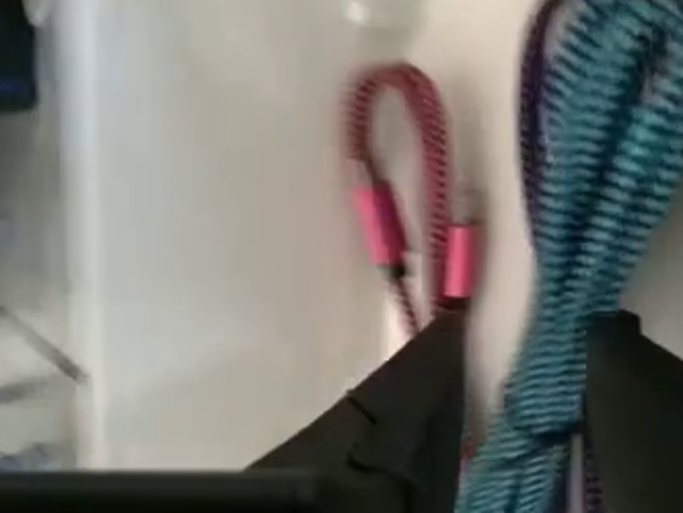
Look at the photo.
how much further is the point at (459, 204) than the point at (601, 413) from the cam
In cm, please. 6.6 centimetres
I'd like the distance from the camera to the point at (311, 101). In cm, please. 15.2 centimetres
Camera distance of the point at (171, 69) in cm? 13.0 centimetres
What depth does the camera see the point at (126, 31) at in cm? 12.3 centimetres
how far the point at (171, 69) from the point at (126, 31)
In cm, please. 1.0 centimetres
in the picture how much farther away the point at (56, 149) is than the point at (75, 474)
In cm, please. 232.7 centimetres
